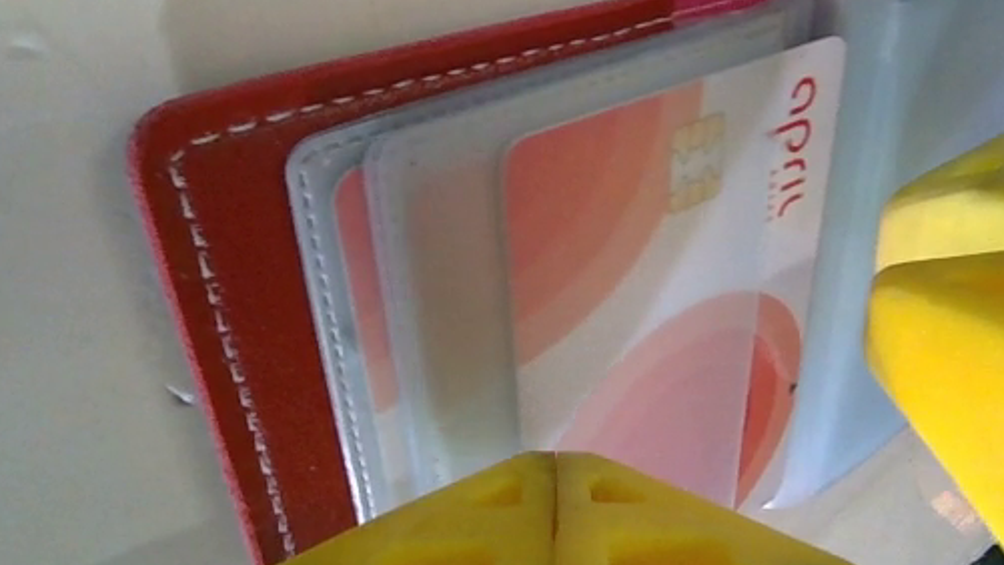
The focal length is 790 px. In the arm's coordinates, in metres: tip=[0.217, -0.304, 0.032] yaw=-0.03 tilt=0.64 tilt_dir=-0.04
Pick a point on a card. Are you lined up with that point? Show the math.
Card: at (660, 213)
Spot straight below the gripper: (491, 428)
Offset right in the image ≈ 0.018 m
Offset up in the image ≈ 0.031 m
Image right, in the arm's axes = (cos(yaw), sin(yaw)) = (cos(-0.03), sin(-0.03)) = (1.000, -0.030)
Image up, in the arm's axes = (-sin(yaw), cos(yaw)) = (0.030, 1.000)
Move = offset right × image right + offset up × image up = 0.018 × (1.000, -0.030) + 0.031 × (0.030, 1.000) = (0.019, 0.030) m
New position = tip + move = (0.217, -0.304) + (0.019, 0.030) = (0.236, -0.274) m
Length of the move = √(0.019² + 0.030²) = 0.036 m
Lined up (within 0.02 m)? 0.036 ≥ 0.02, so no
